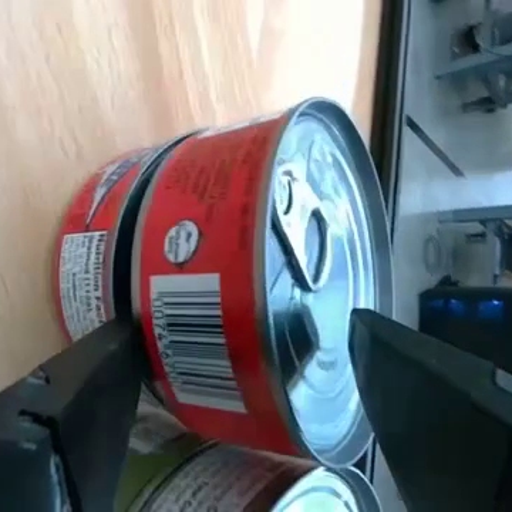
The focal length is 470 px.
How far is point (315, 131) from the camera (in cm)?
11.4
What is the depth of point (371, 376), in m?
0.094
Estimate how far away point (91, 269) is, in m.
0.118
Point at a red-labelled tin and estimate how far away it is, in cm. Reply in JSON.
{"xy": [262, 241], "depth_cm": 8.7}
